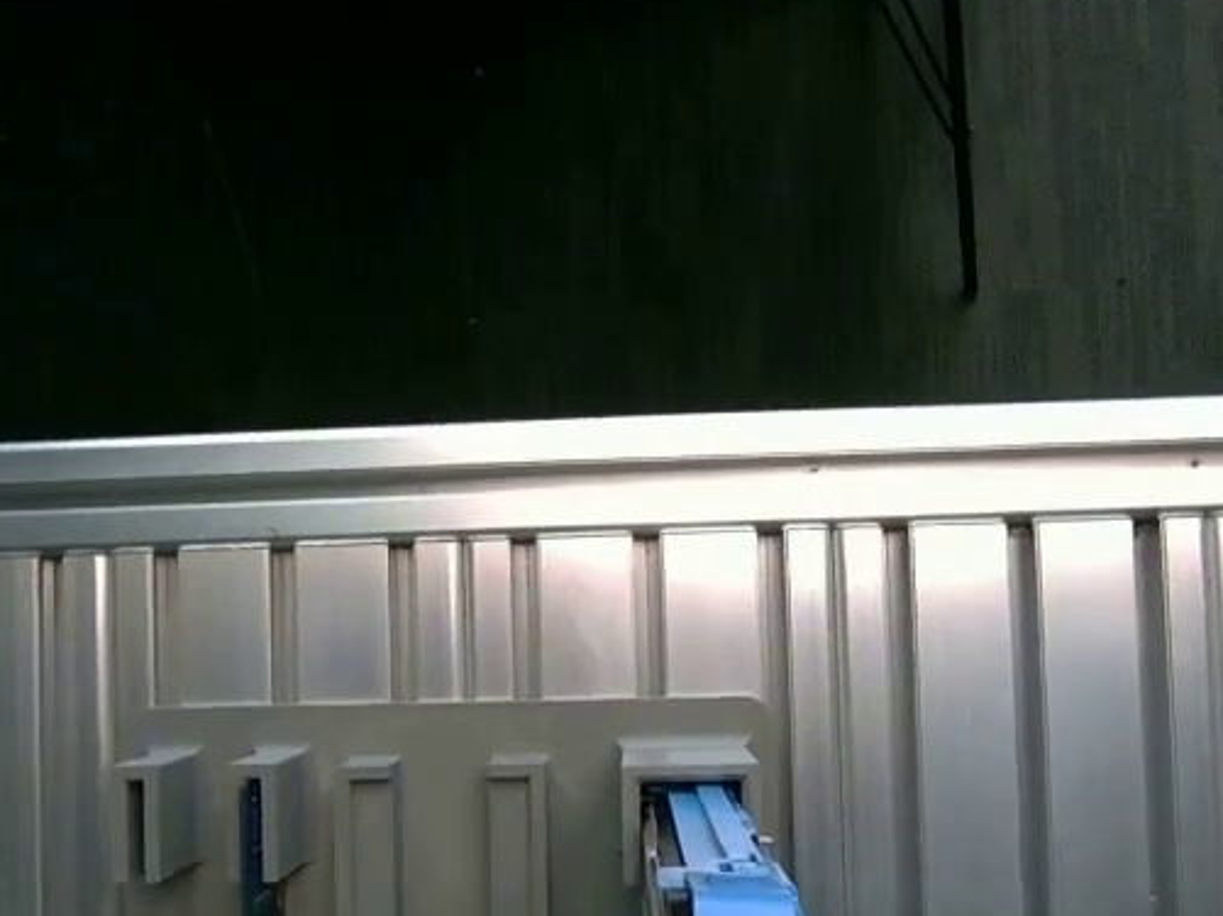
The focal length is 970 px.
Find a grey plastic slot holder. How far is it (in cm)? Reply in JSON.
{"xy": [155, 848], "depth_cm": 28.3}
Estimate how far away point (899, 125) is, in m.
1.120
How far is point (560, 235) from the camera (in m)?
1.132
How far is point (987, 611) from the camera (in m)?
0.306
